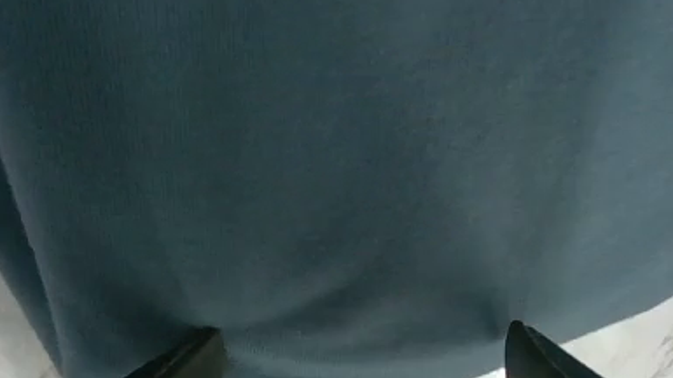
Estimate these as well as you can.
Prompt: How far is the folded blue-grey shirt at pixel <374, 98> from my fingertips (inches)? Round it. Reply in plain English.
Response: Close to 2 inches.

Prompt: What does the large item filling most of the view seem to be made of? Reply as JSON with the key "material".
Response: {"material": "fabric"}

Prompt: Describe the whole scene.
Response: A large piece of dark blue-grey cloth fills most of the view, with soft creases near its lower edge. Two dark gripper fingertips reach in from the bottom, and a pale surface with some grey marks shows at the lower corners.

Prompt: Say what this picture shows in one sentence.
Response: It shows a close-up of dark blue-grey fabric on a pale surface, with the two dark tips of a gripper at the bottom edge.

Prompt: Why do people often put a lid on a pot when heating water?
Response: A lid keeps the heat in, so the water boils sooner.

